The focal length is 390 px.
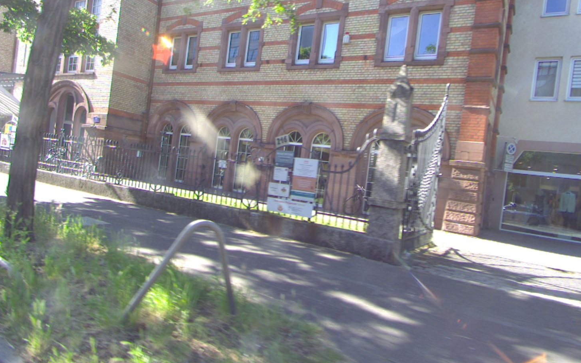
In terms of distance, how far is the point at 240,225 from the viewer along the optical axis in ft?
26.0

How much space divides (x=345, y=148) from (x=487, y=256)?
243 inches

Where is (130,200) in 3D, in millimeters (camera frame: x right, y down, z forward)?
(-3991, 454, 9796)

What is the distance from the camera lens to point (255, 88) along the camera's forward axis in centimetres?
1547

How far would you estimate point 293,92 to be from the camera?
14538 millimetres

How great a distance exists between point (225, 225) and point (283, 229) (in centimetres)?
142

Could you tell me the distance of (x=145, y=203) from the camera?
373 inches

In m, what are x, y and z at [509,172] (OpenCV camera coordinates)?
(8.28, -0.35, 14.80)

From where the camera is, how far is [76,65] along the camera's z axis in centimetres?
1902

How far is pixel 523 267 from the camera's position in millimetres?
7466

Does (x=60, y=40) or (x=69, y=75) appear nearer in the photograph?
(x=60, y=40)

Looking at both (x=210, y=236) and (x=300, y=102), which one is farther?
(x=300, y=102)

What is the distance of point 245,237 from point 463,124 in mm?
7599

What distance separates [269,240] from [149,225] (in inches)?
87.8

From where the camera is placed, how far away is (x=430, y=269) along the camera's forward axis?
624cm

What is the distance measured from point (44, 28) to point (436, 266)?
254 inches

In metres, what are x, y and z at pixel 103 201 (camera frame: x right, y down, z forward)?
(-4.59, 0.49, 9.67)

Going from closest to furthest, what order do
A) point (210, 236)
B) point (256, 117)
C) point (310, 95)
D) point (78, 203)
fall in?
point (210, 236)
point (78, 203)
point (310, 95)
point (256, 117)

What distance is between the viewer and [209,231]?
7.47 m

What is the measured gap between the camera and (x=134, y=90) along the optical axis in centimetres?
1800

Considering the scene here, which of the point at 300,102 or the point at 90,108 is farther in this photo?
the point at 90,108

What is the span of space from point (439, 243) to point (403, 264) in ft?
11.6

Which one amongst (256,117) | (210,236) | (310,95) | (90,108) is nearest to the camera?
(210,236)
